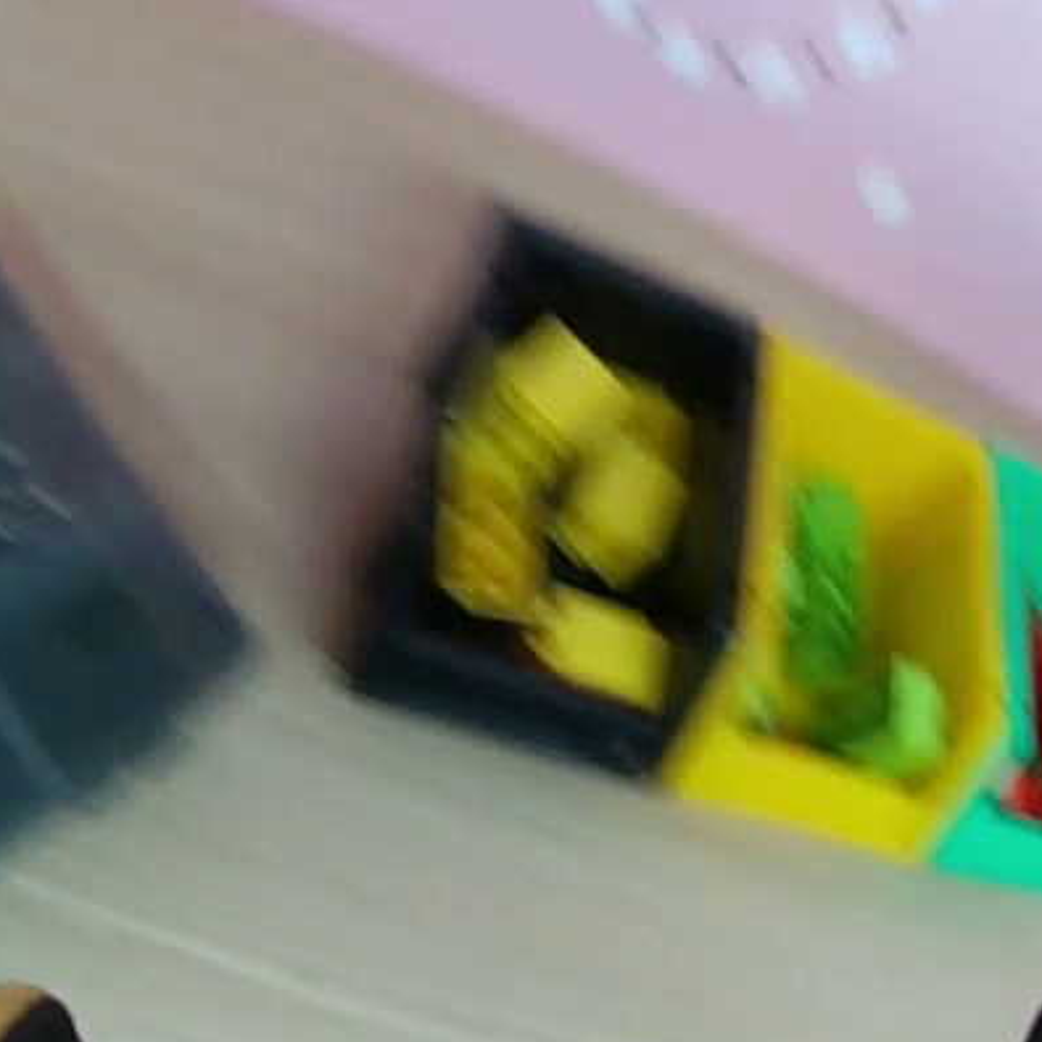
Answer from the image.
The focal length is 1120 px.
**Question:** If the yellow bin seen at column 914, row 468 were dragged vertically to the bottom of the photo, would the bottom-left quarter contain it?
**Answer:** no

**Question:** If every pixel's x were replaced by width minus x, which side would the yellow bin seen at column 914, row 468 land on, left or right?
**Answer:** left

